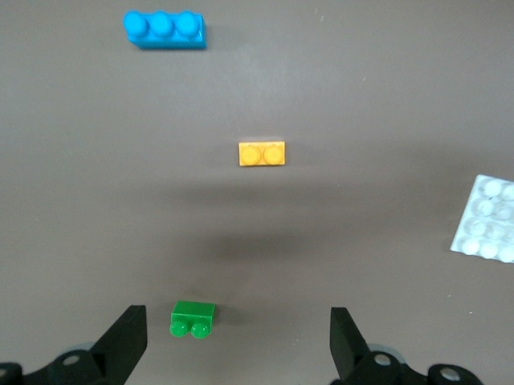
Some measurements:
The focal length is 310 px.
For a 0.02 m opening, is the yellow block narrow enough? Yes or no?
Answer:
No.
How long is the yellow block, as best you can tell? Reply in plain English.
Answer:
0.062 m.
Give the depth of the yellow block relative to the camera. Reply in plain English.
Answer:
0.426 m.
